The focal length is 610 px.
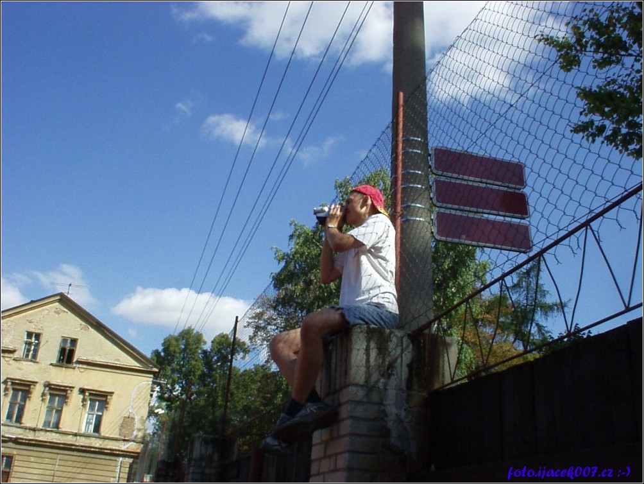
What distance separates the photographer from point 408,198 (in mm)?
4059

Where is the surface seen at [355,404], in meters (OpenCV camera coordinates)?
(0.17, 0.82, 3.11)

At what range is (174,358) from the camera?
41844 mm

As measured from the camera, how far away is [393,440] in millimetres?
3127

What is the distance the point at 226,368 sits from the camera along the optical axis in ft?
55.4

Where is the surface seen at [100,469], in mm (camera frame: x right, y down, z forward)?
(-10308, 10576, 28594)

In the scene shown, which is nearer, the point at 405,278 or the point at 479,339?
the point at 479,339

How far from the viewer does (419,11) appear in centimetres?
629

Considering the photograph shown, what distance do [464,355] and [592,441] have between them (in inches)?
183

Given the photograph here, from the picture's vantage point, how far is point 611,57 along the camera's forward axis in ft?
13.8

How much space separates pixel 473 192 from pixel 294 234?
1322 centimetres

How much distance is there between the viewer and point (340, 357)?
3350 millimetres

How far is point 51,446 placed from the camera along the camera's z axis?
28094mm

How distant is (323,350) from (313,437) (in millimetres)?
497

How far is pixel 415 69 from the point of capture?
5652 millimetres

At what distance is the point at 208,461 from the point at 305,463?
12.4 feet

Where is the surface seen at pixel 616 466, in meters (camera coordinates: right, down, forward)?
(0.97, 0.74, 2.03)

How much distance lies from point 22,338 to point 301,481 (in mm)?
29709

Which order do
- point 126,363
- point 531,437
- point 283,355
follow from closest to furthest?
point 531,437
point 283,355
point 126,363

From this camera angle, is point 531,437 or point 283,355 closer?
point 531,437

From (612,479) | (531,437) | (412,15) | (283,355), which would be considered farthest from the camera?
(412,15)

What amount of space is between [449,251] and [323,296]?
19.1 ft

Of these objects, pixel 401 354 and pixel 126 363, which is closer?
pixel 401 354
